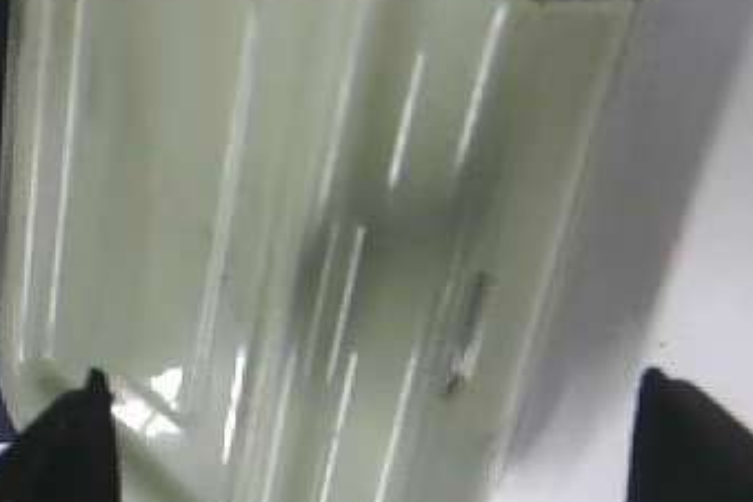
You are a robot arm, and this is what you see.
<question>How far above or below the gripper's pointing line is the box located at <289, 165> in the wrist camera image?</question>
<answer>2.0 centimetres up.</answer>
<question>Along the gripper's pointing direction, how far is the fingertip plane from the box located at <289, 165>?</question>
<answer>3.2 centimetres.</answer>
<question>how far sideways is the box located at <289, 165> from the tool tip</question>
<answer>1.0 centimetres to the left.</answer>
